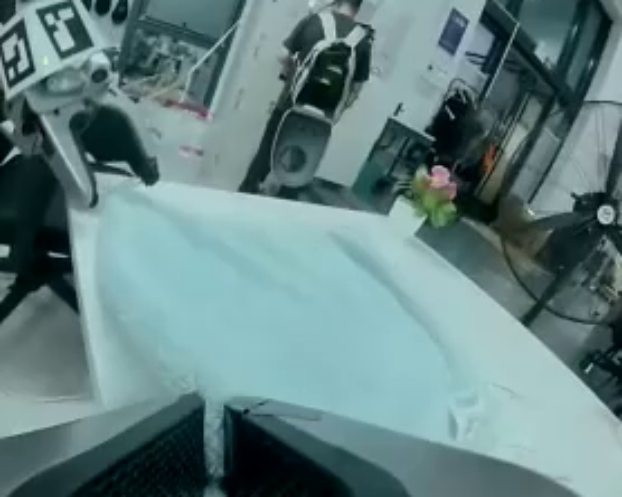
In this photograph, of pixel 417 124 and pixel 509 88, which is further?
pixel 509 88

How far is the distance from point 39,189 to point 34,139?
39.4 cm

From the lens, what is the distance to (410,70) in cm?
330.1

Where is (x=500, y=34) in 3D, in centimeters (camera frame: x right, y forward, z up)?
(259.4, 388.8, 266.5)

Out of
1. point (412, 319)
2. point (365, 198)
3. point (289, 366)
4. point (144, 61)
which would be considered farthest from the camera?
point (365, 198)

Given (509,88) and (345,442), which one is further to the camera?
(509,88)

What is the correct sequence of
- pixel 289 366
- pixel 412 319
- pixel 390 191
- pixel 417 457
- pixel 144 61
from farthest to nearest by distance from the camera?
1. pixel 390 191
2. pixel 144 61
3. pixel 412 319
4. pixel 289 366
5. pixel 417 457

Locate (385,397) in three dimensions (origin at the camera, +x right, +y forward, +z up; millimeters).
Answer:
(56, 236, -104)

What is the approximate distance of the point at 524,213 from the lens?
5.22 metres

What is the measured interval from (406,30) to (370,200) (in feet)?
5.69

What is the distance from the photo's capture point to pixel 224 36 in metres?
2.66

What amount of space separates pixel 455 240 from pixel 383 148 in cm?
118.3

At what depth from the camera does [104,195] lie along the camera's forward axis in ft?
1.04

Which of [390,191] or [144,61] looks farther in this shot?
[390,191]

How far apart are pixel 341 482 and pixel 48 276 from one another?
3.602ft

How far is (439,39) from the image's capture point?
3.26 meters

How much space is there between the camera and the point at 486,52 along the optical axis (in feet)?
13.01

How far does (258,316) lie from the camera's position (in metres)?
0.26

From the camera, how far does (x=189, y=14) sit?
251.3cm

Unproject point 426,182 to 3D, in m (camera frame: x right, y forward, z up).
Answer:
(0.227, 0.666, 0.125)

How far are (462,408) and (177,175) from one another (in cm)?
260.4

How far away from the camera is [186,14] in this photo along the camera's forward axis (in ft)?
8.22

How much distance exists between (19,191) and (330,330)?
34.94 inches
